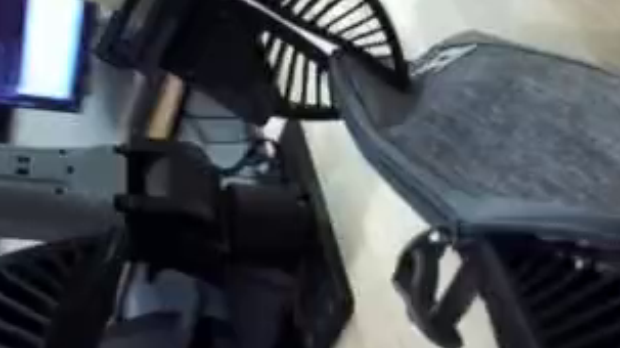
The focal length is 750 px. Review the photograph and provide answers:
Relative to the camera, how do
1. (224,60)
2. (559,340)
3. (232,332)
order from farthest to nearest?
(232,332) > (224,60) > (559,340)

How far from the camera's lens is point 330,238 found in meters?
0.545

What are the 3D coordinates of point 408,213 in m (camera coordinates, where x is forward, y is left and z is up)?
(0.451, -0.059, -0.024)

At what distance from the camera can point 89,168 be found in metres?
0.501

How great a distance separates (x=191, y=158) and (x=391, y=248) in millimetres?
164

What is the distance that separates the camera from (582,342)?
0.435 feet

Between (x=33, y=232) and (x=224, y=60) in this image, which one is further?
(x=33, y=232)

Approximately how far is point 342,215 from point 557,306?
0.397 m

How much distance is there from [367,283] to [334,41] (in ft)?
0.690

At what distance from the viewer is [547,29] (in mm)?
349

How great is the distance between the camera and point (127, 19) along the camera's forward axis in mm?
310

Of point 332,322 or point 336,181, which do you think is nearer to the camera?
point 332,322

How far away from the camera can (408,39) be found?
0.472 m

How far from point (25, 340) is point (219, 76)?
0.671 ft

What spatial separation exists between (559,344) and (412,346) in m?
0.307

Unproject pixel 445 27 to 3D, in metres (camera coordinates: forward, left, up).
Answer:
(0.434, -0.078, 0.085)

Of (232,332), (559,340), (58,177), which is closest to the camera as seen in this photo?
(559,340)

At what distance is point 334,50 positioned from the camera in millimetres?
332

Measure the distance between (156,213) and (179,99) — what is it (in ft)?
4.160

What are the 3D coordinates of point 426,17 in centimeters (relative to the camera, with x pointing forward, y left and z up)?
(45.3, -7.0, 9.5)

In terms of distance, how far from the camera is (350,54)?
1.080ft

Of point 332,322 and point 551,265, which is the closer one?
point 551,265

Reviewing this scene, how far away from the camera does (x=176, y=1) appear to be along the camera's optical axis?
30.7 cm
